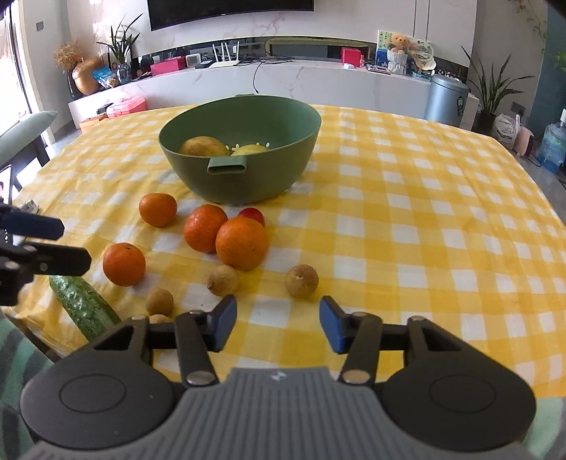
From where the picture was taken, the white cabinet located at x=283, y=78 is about 1.483 metres away.
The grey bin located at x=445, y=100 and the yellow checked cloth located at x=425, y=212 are 1.404 metres apart.
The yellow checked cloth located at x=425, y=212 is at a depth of 0.289 metres.
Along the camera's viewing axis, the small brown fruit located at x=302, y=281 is 0.207 metres out.
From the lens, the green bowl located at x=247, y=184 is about 0.257 metres away.
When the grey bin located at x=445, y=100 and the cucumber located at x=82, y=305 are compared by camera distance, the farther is the grey bin.
